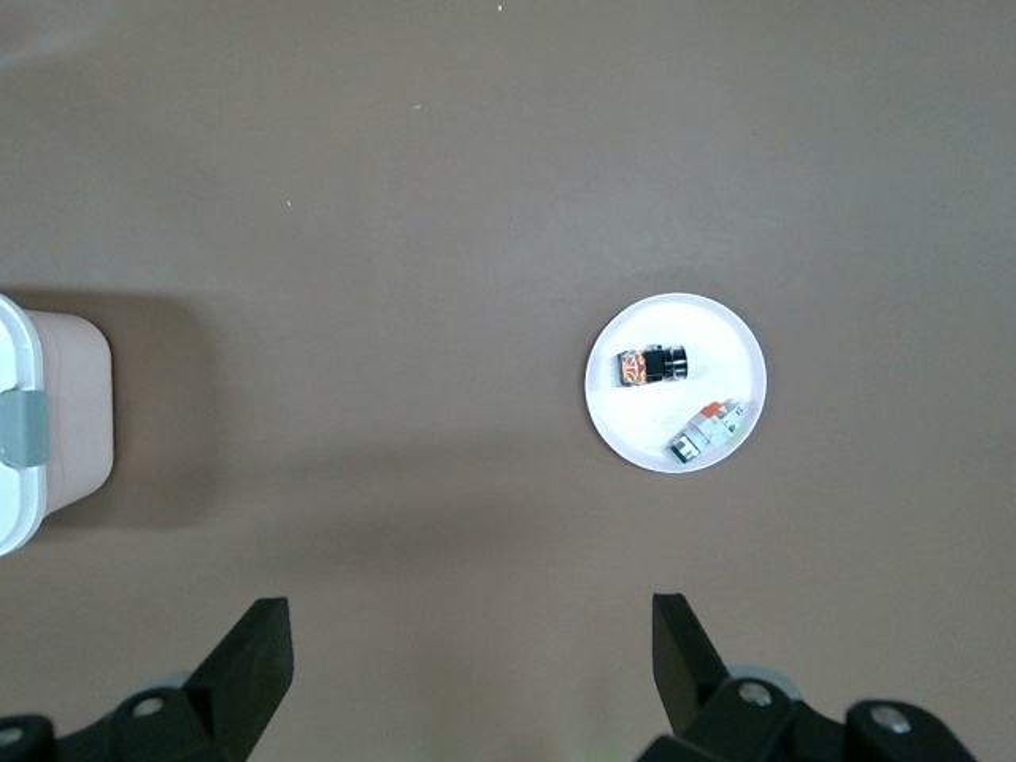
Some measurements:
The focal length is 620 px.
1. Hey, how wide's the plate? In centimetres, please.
18.6 cm
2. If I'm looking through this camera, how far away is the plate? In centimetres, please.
64.5 cm
